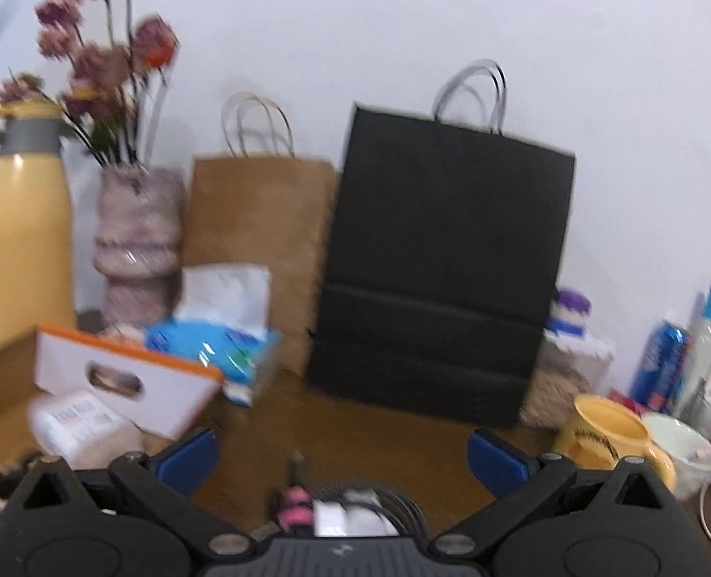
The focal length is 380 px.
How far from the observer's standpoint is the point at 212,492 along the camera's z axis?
0.243 meters

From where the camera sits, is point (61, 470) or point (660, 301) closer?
point (61, 470)

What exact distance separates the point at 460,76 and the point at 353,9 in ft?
0.616

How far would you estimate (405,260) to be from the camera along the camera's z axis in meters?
0.406

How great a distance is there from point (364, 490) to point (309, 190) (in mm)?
351

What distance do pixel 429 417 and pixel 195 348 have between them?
0.271m

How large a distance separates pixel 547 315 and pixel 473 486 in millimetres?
204

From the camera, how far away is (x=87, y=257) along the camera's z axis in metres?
0.577

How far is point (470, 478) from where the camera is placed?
31.3cm

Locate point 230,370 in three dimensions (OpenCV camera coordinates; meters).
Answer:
(-0.125, 0.081, 0.367)

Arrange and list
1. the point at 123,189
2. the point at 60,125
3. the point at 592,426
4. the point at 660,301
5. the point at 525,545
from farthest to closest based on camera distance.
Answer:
the point at 660,301 → the point at 123,189 → the point at 60,125 → the point at 592,426 → the point at 525,545

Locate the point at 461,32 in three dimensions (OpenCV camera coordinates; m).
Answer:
(0.152, -0.373, 0.449)

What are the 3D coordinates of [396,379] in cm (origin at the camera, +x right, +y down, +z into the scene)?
(4.6, 10.1, 42.0)

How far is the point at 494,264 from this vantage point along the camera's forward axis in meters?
0.393

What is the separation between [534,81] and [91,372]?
64.7 cm

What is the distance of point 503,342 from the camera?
0.400 m

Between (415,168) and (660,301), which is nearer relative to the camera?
(415,168)

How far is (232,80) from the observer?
0.499 metres

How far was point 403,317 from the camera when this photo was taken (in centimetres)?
41.2

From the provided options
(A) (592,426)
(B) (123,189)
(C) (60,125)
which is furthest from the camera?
(B) (123,189)

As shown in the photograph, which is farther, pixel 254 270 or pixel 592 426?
pixel 254 270

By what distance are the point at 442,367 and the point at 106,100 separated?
50.8cm

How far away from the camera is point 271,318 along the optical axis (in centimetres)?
47.0
